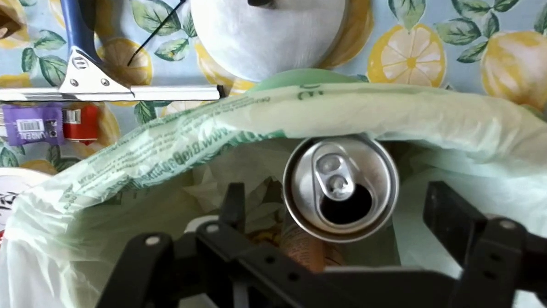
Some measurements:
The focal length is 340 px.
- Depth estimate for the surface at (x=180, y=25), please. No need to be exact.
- 0.35 meters
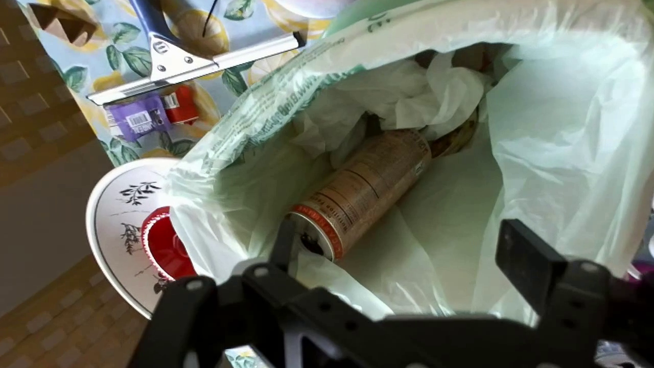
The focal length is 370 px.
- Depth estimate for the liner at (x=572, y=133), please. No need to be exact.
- 0.21 meters
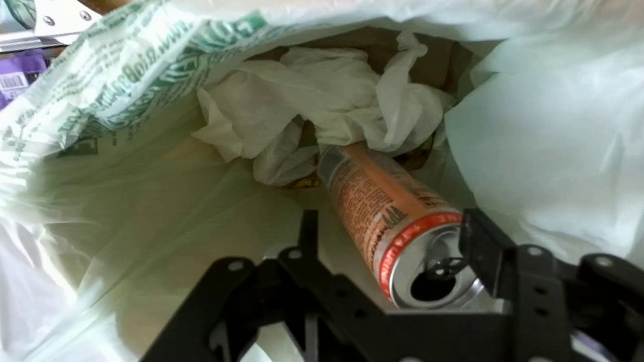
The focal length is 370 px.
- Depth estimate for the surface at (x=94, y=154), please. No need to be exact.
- 0.18 meters
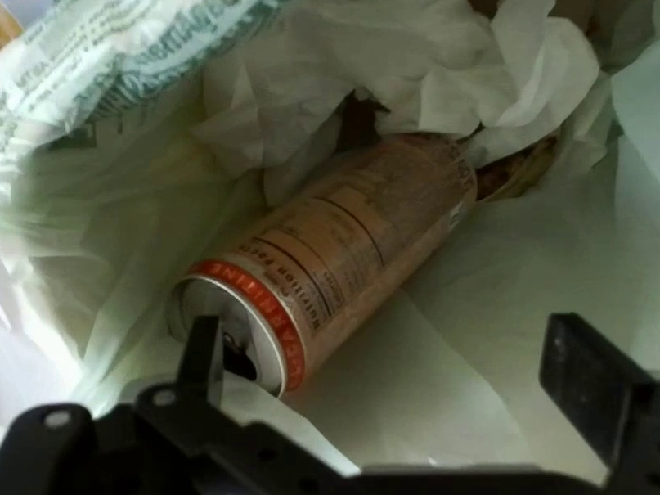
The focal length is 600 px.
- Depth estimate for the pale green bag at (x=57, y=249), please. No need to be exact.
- 0.17 meters
